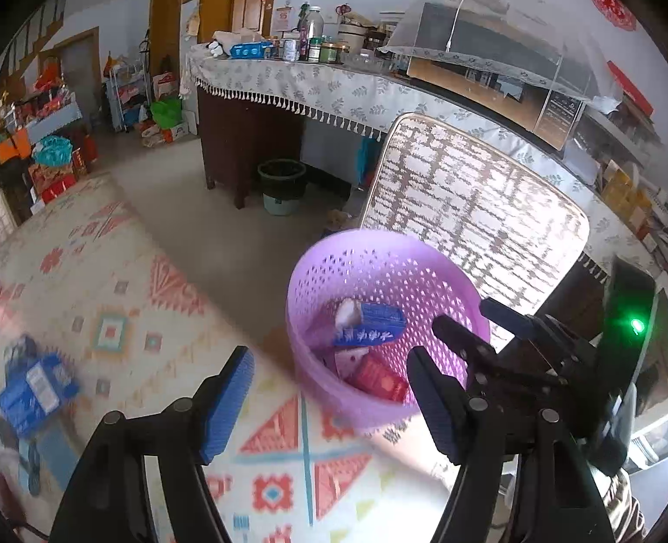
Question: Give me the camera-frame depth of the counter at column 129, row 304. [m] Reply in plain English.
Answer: 0.218 m.

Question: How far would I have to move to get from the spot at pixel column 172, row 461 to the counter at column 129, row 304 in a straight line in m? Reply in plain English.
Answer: Approximately 0.243 m.

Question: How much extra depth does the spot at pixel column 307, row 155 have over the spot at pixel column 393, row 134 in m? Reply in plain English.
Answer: Roughly 1.227 m.

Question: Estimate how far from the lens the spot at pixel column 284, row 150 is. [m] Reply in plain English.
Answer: I'd say 1.521 m.

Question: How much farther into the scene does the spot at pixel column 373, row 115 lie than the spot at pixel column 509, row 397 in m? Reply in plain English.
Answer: Something like 0.603 m.

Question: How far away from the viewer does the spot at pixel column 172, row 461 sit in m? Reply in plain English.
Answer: Around 0.047 m.

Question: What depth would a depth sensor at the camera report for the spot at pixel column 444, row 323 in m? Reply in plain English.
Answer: Around 0.177 m.

